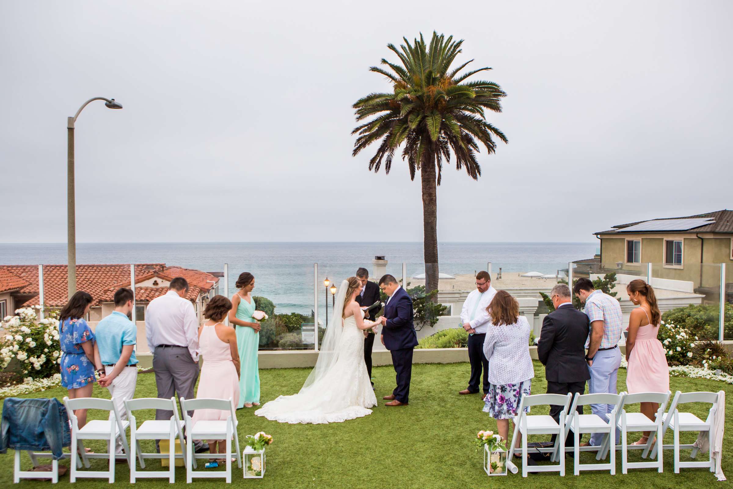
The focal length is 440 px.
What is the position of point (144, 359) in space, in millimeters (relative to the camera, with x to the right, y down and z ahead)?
(-4644, 2394, 9180)

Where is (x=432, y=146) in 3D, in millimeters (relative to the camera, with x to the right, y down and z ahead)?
(2273, -3406, 15258)

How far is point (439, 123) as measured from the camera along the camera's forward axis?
13.7 metres

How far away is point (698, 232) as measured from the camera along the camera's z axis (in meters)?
19.9

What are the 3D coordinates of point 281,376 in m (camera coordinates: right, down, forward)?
(-1.70, 2.62, 8.75)

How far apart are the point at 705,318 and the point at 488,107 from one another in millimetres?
8856

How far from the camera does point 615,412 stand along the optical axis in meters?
4.46

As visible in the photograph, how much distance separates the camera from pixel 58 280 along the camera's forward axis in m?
9.06

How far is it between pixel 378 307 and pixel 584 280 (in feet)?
10.7

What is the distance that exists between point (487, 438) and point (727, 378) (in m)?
7.08

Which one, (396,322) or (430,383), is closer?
(396,322)

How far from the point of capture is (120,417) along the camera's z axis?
4.47m

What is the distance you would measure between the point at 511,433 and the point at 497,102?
1224 cm

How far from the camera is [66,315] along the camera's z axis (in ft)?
15.2

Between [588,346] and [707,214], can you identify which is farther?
[707,214]

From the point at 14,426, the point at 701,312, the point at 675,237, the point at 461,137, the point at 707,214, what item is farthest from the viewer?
the point at 707,214

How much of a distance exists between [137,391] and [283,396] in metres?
2.76

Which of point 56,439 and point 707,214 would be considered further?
point 707,214

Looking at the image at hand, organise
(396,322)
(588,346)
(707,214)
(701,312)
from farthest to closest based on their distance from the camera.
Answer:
(707,214) → (701,312) → (396,322) → (588,346)

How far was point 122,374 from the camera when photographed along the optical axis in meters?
4.73

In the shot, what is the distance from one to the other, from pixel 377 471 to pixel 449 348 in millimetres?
5674

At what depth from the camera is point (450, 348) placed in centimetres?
994

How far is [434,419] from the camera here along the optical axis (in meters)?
6.28
